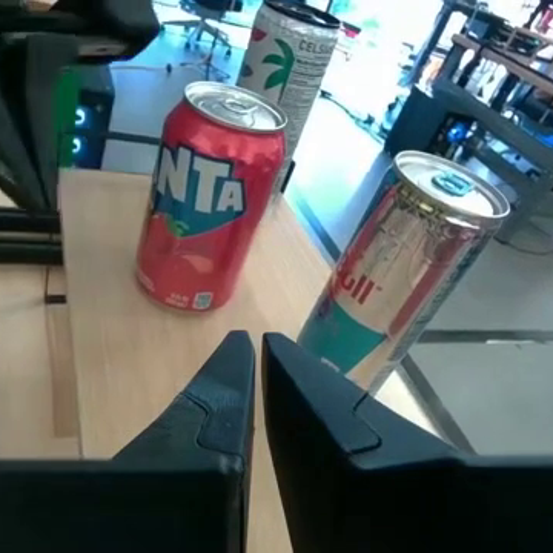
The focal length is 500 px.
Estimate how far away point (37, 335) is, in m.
0.445
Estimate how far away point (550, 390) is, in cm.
196.2
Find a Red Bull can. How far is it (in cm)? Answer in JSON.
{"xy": [406, 263], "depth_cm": 21.3}
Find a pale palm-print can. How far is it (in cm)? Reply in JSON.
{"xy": [292, 62], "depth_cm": 31.6}
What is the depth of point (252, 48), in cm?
32.9
